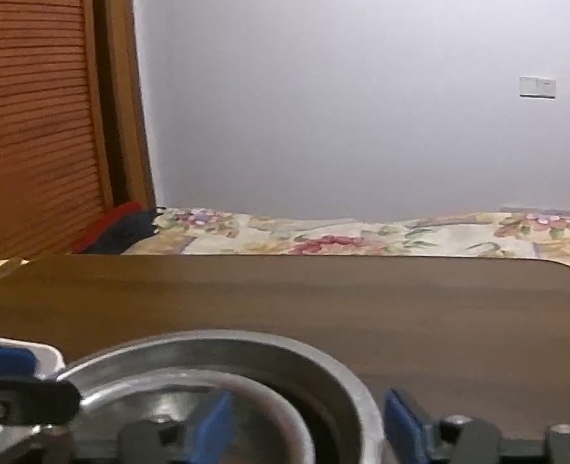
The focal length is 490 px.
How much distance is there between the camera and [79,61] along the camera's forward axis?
1334 millimetres

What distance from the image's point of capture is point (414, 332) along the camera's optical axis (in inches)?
13.26

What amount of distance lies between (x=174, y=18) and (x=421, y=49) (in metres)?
1.26

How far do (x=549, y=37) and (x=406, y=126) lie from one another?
807 mm

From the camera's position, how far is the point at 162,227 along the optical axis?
1590 millimetres

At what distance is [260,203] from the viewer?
2.49 meters

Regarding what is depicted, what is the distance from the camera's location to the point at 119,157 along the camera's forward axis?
59.84 inches

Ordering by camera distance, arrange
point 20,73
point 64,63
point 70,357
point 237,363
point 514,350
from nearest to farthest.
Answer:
point 237,363, point 514,350, point 70,357, point 20,73, point 64,63

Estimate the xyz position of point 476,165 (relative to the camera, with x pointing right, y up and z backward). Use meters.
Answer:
(0.877, 0.325, -2.093)

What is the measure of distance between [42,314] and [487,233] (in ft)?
4.00

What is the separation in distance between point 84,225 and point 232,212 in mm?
1198

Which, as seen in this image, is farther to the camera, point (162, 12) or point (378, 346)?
point (162, 12)

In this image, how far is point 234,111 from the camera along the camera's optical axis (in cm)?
238.3

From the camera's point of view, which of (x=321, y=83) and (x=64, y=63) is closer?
(x=64, y=63)

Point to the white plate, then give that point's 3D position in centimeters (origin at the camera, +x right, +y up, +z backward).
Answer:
(47,359), at (-16.2, -8.2, -29.1)

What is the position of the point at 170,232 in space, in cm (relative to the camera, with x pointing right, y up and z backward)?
(-37.0, 0.3, -152.8)

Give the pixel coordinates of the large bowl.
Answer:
(243, 344)

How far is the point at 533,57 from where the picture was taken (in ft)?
6.10

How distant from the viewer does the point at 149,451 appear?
3.28 inches
